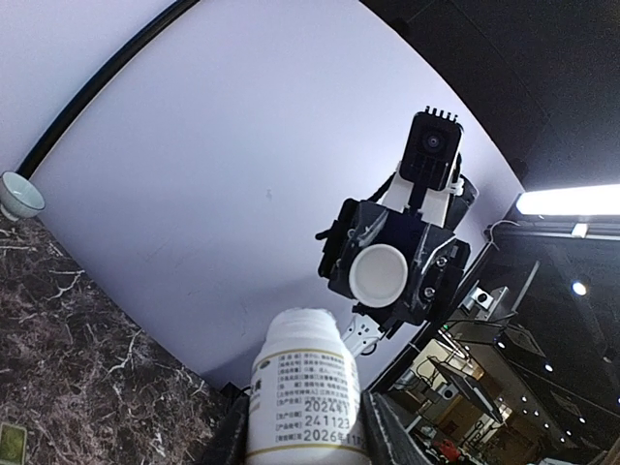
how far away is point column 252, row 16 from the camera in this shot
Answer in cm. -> About 70.3 centimeters
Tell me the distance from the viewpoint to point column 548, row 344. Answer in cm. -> About 393.6 centimeters
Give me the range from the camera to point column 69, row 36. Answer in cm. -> About 46.2 centimeters
